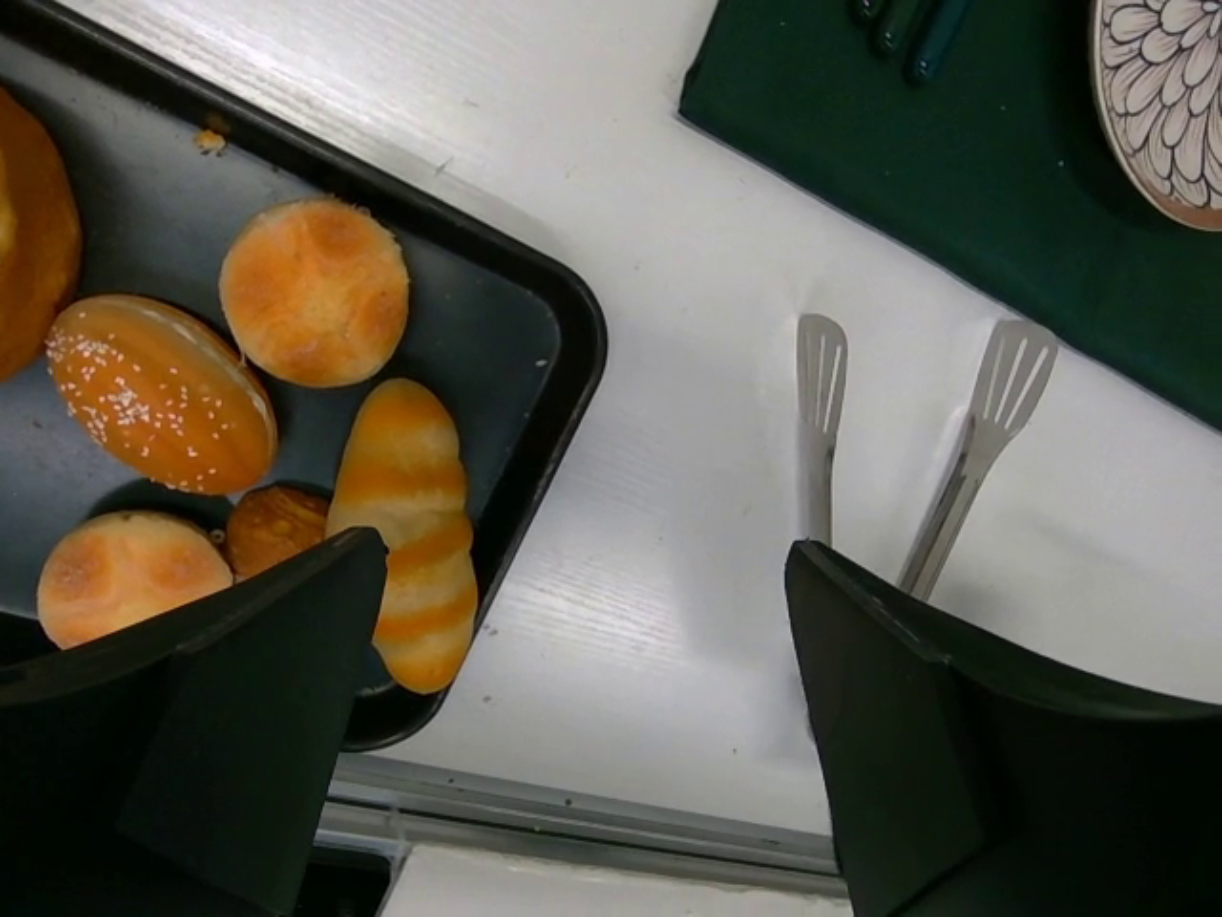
To hide the part of the green placemat @ (986, 167), which half of the photo should you cover, the left or right?
Answer:
right
Suppose the loaf @ (401, 486) gets bumped rightward in the photo. Does that move it toward the centre?
Answer:
yes
Which way in the image would the loaf @ (401, 486) need to slide to cover the seeded bun @ (159, 390), left or right?
Answer:
left
